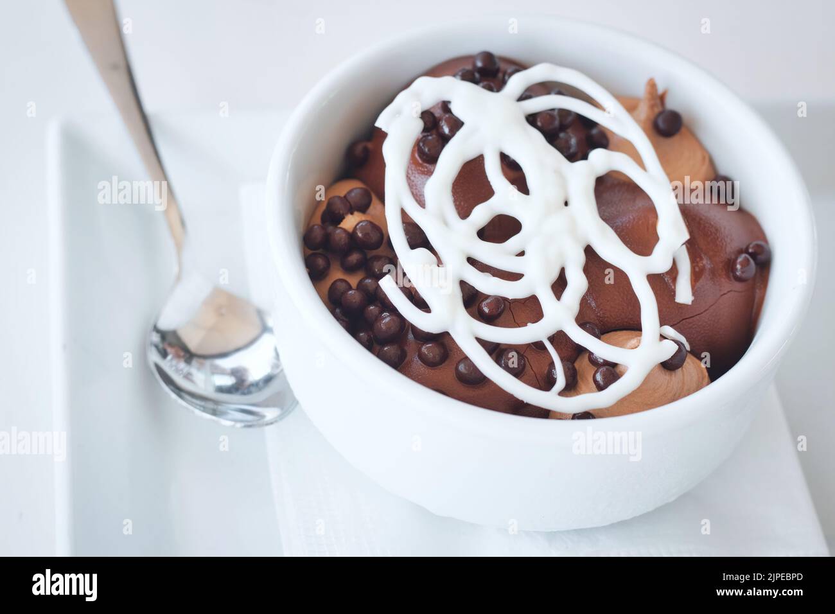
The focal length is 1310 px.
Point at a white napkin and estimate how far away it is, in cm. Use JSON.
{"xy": [404, 527], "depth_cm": 27.2}
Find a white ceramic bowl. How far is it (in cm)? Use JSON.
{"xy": [505, 444], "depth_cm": 23.0}
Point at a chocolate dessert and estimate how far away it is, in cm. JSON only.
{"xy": [607, 289], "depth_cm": 25.4}
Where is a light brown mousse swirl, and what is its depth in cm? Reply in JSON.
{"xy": [648, 389], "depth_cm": 24.5}
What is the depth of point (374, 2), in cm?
38.9
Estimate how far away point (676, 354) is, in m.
0.24
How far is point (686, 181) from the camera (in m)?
0.27
